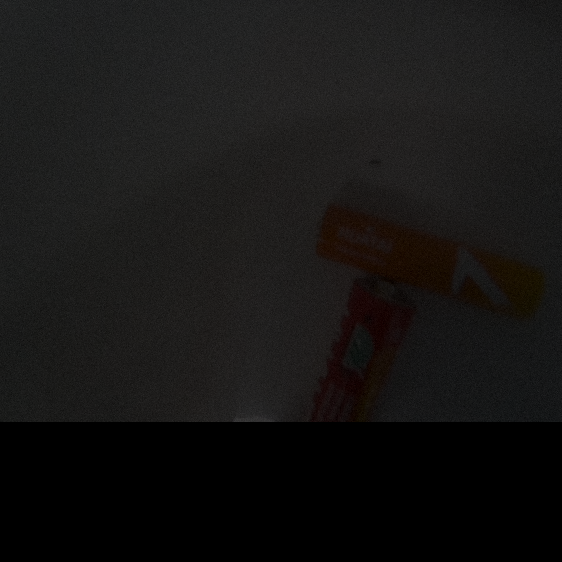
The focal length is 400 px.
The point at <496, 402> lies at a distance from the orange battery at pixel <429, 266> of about 3.3 cm.
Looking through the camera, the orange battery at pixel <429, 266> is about 7.8 cm away.
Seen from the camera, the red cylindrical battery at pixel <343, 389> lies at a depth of 8.0 cm.
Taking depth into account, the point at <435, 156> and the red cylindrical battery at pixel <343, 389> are 4.9 cm apart.
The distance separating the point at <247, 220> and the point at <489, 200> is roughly 5.2 cm.
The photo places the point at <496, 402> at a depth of 7.8 cm.
